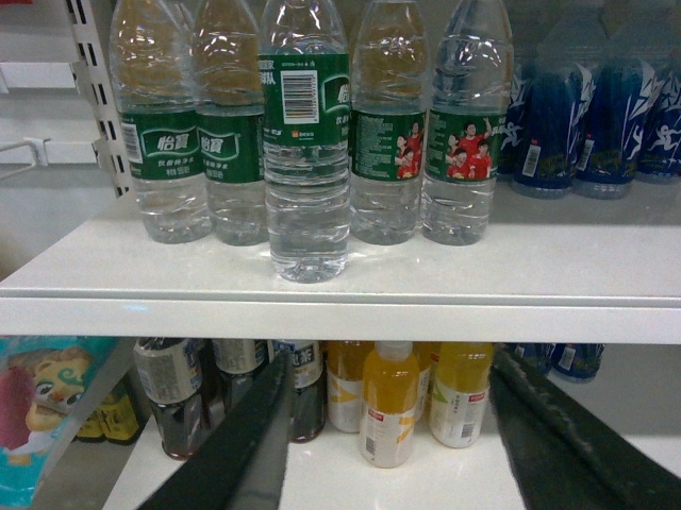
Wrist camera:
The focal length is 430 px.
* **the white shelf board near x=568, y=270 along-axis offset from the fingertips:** 23.3 cm
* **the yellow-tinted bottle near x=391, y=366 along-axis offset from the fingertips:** 26.5 cm
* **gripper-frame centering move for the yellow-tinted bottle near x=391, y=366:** right by 3.3 cm / down by 25.3 cm
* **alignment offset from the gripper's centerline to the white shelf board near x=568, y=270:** right by 17.4 cm / down by 11.2 cm
